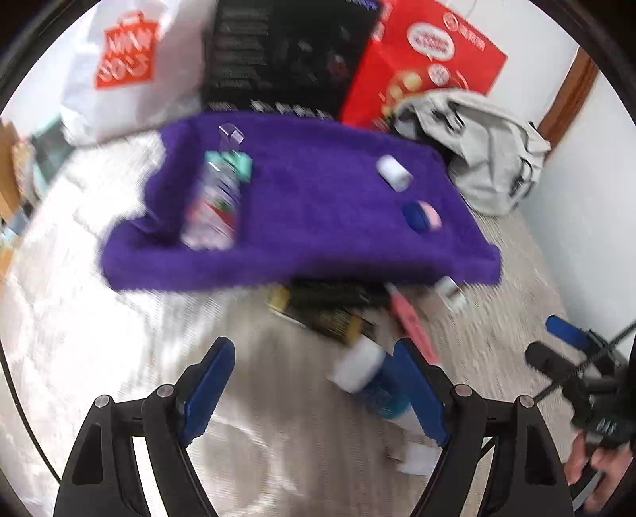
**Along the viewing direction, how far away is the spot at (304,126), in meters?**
roughly 0.253 m

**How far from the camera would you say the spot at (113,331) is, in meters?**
roughly 0.128 m

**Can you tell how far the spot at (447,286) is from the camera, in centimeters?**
roughly 18.2 cm

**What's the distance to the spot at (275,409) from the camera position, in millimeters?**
roughly 134 mm

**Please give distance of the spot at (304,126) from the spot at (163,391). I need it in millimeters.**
roughly 290 mm

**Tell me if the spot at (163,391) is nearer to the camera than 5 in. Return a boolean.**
true

